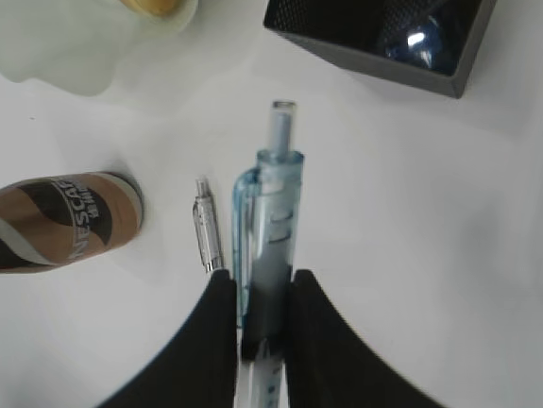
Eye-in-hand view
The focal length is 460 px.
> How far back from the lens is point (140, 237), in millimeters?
347 millimeters
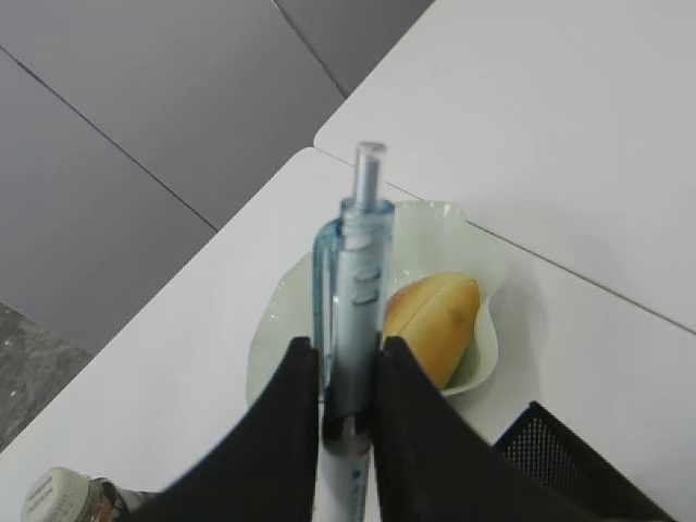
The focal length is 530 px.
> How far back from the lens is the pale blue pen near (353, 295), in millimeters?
104 millimeters
